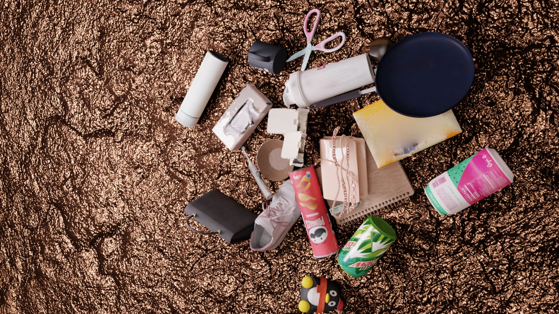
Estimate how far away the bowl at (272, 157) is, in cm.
110.3
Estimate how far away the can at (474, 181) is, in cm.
87.1
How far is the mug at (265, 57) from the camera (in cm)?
104.7
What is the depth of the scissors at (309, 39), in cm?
102.9
